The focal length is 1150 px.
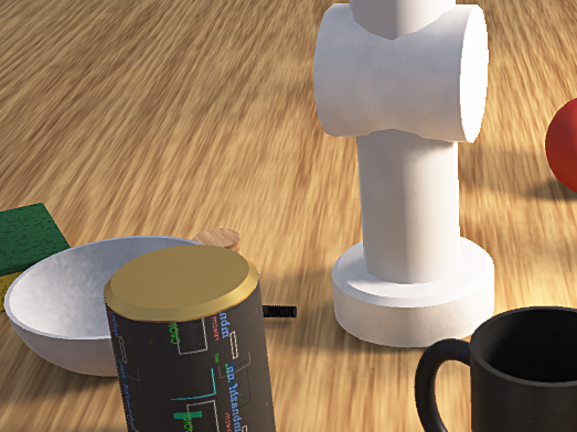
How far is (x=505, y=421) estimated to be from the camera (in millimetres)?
467

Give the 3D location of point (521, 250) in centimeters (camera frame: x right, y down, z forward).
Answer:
(16.0, 2.4, 78.5)

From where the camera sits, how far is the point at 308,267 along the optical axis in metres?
0.790

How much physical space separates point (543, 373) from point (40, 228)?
16.29 inches

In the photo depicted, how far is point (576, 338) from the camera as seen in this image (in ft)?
1.665

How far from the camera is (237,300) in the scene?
1.736 feet

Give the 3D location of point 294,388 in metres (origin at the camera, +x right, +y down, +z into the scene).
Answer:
(0.003, 0.098, 0.652)

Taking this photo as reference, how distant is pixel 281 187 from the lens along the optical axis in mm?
923

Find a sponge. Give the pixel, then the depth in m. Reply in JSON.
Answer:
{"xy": [7, 249], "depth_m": 0.782}

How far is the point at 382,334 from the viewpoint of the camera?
676mm

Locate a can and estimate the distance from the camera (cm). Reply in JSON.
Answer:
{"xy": [193, 371], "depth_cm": 52.9}

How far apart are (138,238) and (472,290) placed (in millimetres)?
221

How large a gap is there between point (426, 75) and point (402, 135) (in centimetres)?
4.2

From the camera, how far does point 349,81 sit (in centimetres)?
63.0

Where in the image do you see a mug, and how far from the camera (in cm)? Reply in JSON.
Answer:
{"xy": [527, 420], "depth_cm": 46.0}

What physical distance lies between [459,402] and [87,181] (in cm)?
45.4

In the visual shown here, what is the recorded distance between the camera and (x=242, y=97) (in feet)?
3.746
